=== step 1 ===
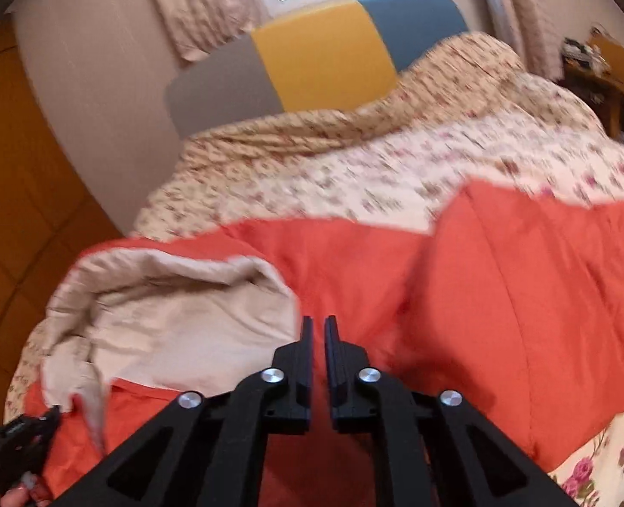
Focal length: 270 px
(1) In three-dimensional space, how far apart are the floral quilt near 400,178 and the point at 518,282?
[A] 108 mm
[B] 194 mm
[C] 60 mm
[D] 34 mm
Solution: [B]
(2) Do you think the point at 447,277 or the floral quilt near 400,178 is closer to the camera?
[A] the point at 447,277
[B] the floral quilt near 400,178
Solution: [A]
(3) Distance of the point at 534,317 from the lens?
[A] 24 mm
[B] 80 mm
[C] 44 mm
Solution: [B]
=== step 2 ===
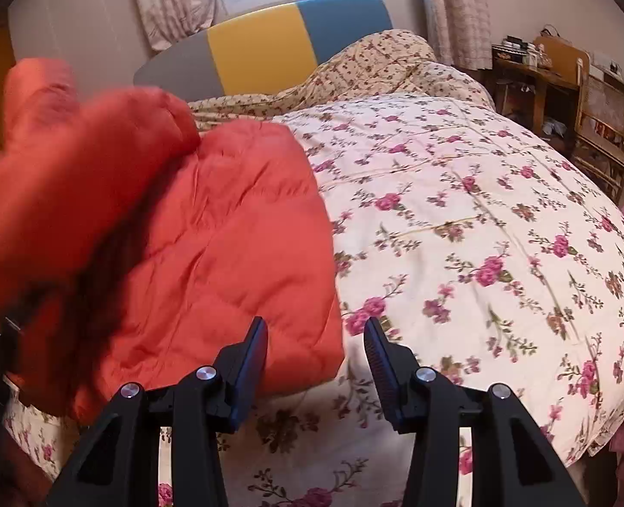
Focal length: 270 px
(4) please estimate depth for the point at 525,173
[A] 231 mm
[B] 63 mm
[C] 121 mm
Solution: [A]
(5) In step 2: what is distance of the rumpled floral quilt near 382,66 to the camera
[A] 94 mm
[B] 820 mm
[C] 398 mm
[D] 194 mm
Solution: [B]
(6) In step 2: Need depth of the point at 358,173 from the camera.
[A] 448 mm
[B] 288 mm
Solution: [B]
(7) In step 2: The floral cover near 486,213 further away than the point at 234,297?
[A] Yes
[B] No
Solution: [A]
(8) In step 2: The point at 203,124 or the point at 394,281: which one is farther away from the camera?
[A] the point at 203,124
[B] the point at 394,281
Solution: [A]
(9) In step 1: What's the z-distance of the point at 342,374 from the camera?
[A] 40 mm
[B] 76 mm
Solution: [B]
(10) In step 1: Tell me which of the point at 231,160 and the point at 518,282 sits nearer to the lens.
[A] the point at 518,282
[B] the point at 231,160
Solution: [A]
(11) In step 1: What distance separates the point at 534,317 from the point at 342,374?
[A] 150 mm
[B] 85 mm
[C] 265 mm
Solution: [B]
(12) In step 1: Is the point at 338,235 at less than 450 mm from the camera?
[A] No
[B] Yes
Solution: [B]
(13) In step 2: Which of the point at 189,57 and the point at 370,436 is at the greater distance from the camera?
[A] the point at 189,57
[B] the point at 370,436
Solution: [A]
